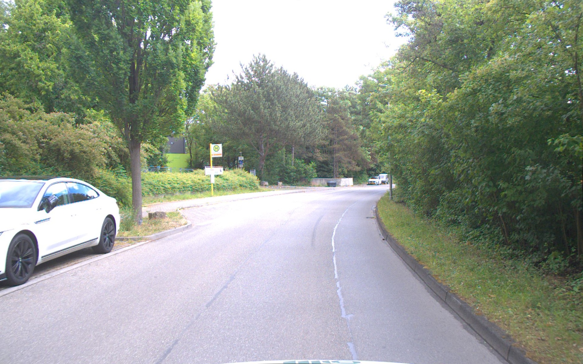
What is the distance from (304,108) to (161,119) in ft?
151

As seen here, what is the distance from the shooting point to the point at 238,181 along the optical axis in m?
40.5

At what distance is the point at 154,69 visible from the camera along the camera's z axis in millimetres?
12223

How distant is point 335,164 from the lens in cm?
7204

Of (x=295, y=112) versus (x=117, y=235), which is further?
(x=295, y=112)

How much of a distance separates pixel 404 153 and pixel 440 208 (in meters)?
5.40

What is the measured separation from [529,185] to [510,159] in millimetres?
592

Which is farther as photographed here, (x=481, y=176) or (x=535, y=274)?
(x=481, y=176)

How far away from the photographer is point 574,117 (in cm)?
600

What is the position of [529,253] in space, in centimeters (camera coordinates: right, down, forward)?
(410, 124, 860)

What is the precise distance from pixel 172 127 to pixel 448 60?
24.2 ft

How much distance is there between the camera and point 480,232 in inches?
386

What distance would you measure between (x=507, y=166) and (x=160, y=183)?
924 inches

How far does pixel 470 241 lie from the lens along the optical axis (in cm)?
1032

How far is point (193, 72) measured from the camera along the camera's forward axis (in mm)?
13530

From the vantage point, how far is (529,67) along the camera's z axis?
735 cm

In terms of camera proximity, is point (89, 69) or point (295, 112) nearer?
point (89, 69)

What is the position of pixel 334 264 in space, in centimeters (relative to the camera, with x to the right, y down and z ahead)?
(70, 148, 897)

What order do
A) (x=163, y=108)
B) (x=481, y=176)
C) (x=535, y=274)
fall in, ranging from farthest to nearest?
(x=163, y=108), (x=481, y=176), (x=535, y=274)

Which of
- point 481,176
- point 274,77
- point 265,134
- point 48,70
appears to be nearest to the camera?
point 481,176

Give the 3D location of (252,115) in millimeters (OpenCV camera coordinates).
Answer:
(-4614, -6455, 51878)

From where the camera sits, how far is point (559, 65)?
7.17m

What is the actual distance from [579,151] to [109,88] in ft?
38.7
